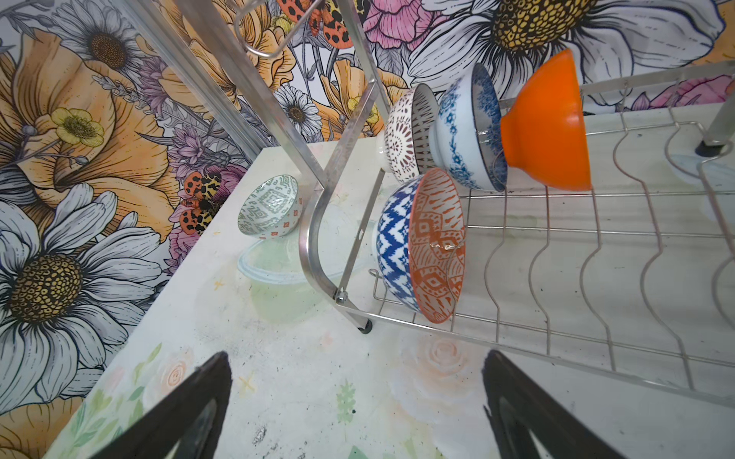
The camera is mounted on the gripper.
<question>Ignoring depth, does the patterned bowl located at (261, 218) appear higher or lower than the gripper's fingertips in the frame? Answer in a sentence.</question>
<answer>In the frame, the patterned bowl located at (261, 218) appears higher than the gripper's fingertips.</answer>
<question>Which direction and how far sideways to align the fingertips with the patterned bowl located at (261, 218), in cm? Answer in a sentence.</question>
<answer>Lining my fingers up with the patterned bowl located at (261, 218) takes a sideways move of 17 cm to the left.</answer>
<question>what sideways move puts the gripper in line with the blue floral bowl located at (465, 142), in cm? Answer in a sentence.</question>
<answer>The TCP must translate sideways to align with the blue floral bowl located at (465, 142), by 9 cm to the right.</answer>
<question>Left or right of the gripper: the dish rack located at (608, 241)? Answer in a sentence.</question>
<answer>To center on the dish rack located at (608, 241), the arm must translate right.</answer>
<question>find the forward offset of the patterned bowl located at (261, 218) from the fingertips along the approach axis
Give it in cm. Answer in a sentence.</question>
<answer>The patterned bowl located at (261, 218) lies ahead of the gripper tips, along the gripper axis, by 36 cm.</answer>
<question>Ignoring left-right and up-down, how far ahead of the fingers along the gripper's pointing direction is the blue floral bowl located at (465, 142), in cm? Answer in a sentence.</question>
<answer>The axial distance from the jaws to the blue floral bowl located at (465, 142) is 16 cm.</answer>
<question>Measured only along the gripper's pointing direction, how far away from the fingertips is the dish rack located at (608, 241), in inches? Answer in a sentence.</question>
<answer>The dish rack located at (608, 241) lies ahead of the gripper tips, along the gripper axis, by 6 in.</answer>
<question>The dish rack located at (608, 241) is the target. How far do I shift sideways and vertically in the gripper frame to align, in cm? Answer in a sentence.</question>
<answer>Move the gripper 25 cm to the right and 4 cm down.</answer>
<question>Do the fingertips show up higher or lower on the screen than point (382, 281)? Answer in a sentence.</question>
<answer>The fingertips are lower in the shot.</answer>
